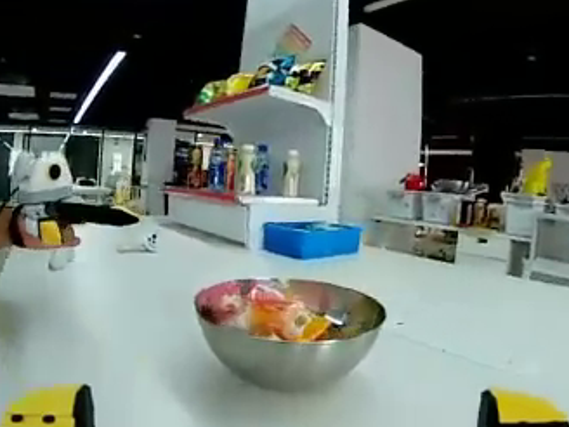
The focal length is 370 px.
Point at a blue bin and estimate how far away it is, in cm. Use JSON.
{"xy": [304, 242], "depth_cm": 104.4}
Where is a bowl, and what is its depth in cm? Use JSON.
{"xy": [278, 365], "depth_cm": 29.4}
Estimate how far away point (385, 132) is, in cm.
330.7
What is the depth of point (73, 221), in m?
0.472
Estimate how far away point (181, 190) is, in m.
1.506
